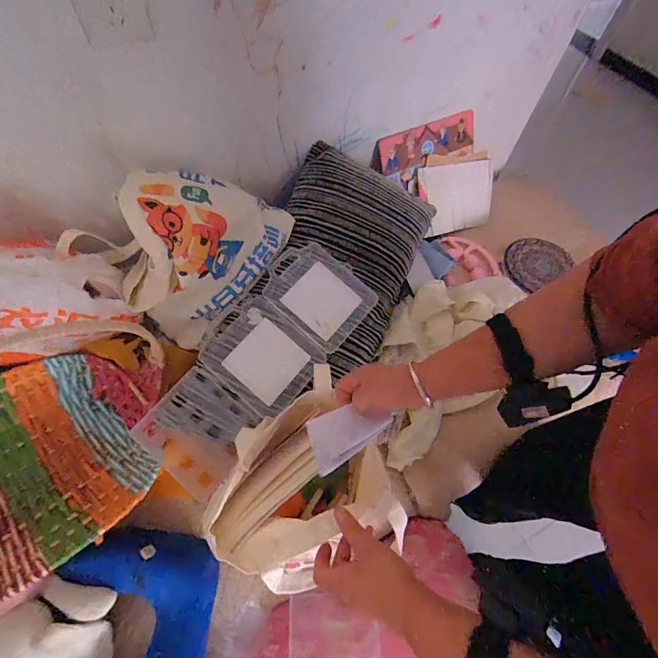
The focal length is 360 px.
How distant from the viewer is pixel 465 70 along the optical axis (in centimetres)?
91.1

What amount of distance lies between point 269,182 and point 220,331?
1.228ft

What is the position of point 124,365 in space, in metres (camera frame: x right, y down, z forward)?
(-0.370, 0.064, 0.667)

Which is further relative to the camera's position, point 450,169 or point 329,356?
point 450,169

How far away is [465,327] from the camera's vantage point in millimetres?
825

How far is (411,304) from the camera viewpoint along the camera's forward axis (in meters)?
0.830

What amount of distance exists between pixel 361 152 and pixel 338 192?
0.715 feet

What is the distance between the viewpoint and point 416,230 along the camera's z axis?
2.615 feet

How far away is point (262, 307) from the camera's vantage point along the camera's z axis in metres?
0.672

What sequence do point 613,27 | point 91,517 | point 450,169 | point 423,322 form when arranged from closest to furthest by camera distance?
1. point 91,517
2. point 423,322
3. point 450,169
4. point 613,27

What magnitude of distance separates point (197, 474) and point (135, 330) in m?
0.254

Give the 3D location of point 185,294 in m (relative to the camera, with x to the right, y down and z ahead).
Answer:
(-0.249, -0.062, 0.631)

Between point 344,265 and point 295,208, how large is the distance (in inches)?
6.57

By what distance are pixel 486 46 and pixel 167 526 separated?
1.248 meters

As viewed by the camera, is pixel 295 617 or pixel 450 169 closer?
pixel 295 617

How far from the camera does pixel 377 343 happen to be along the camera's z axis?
2.451 ft

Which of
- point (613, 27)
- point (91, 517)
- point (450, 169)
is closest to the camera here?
point (91, 517)

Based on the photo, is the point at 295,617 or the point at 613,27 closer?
the point at 295,617

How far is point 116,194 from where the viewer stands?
508 millimetres

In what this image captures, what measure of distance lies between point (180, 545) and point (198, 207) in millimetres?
578

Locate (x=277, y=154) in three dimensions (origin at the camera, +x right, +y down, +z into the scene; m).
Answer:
(-0.113, -0.385, 0.771)

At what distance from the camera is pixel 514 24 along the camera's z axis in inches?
32.02

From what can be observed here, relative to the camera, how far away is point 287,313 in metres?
0.675
